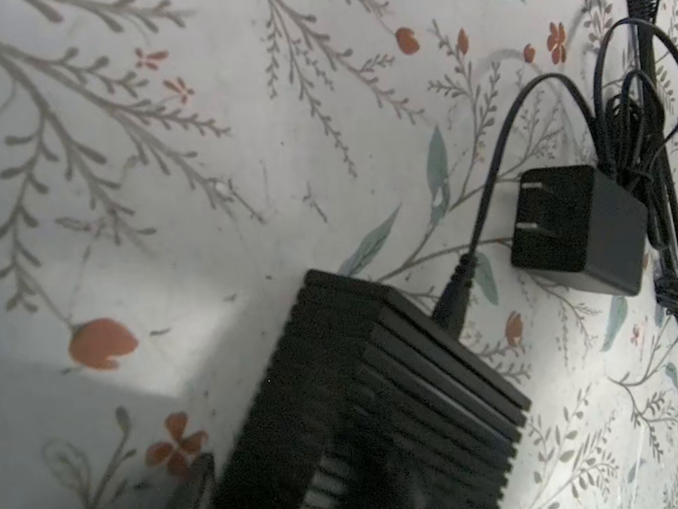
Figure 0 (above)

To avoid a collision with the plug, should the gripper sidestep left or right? left
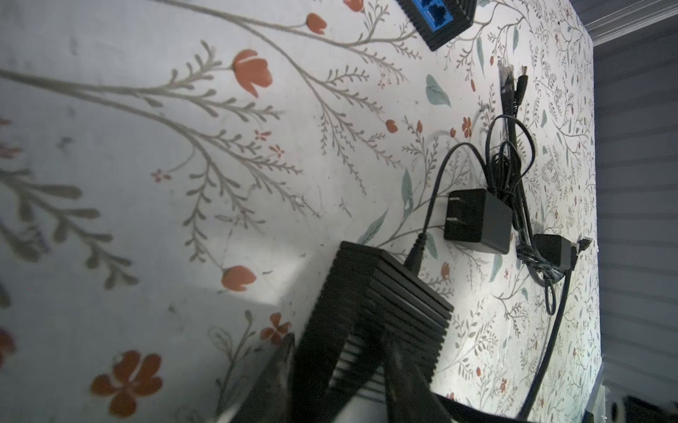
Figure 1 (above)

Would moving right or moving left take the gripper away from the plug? left
